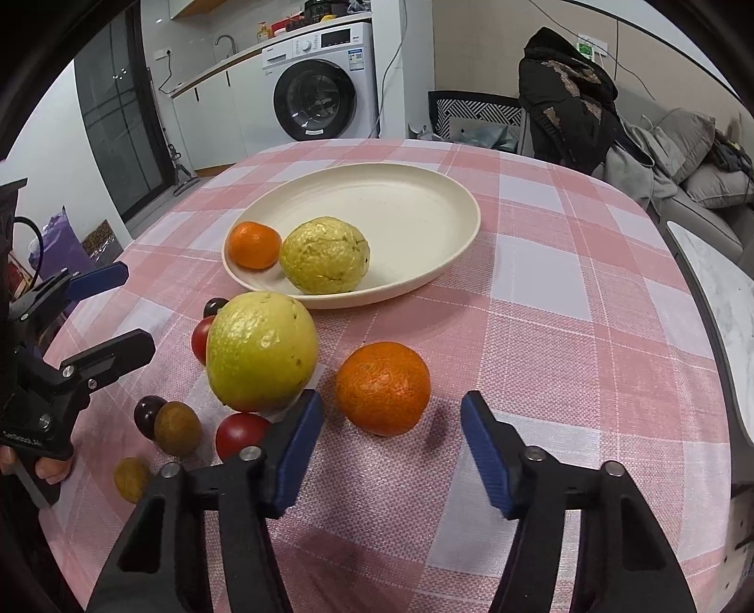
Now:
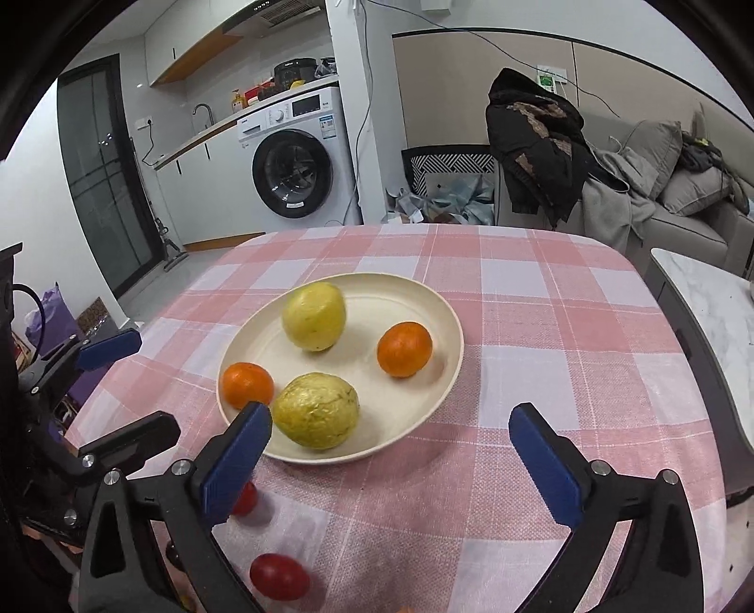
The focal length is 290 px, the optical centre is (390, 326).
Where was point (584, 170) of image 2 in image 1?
[611, 136]
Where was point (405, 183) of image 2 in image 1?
[428, 122]
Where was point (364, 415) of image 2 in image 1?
[372, 272]
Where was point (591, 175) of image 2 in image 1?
[617, 143]
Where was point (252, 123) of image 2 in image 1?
[277, 52]
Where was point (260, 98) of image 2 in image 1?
[288, 29]
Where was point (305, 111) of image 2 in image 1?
[334, 43]
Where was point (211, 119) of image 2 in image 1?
[234, 49]
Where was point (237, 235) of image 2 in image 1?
hidden
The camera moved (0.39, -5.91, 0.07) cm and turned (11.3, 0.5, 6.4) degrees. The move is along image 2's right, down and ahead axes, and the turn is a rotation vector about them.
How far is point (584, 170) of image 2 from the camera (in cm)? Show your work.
Match in image 1: (611, 136)
Lens distortion: too large to triangulate
Depth by eye ≈ 79.2 cm
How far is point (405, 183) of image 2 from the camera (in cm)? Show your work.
Match in image 1: (428, 122)
Lens distortion: too large to triangulate
Depth by eye ≈ 180.6 cm
